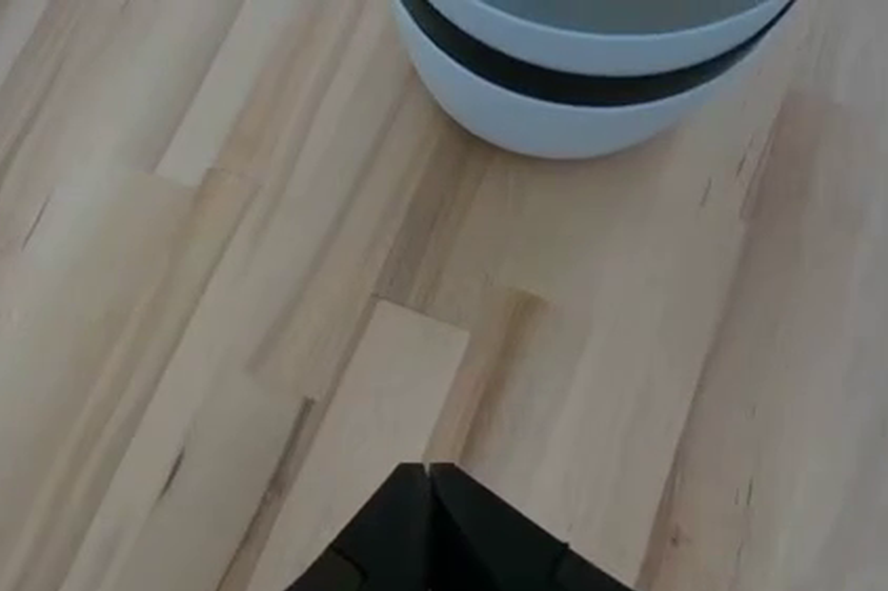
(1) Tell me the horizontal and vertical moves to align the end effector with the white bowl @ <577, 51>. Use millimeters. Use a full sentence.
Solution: The alignment correction needed for the white bowl @ <577, 51> in the end effector's frame is 53mm right and 82mm up.
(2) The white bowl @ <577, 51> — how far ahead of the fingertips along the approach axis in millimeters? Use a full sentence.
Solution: Counting only the direction the gripper points, the white bowl @ <577, 51> is ahead of the jaw tips by 140mm.
